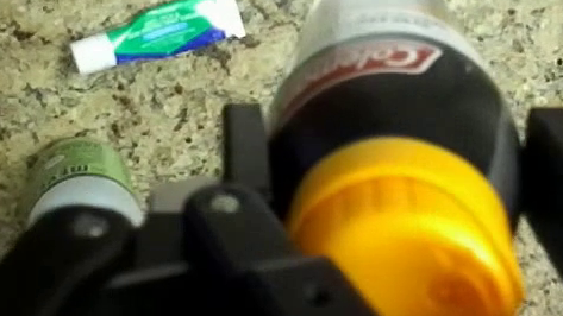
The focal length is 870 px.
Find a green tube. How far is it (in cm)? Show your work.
Location: (162, 30)
Endpoints: (72, 55), (238, 10)
Apparent span = √((238 − 72)² + (55 − 10)²) = 172 px
True span ≈ 11.6 cm
Depth = focal length × true span ÷ apparent span = 870 × 11.6 ÷ 172 = 58.7 cm
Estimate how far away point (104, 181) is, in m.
0.50
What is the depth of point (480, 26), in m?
0.64
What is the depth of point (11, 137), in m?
0.59
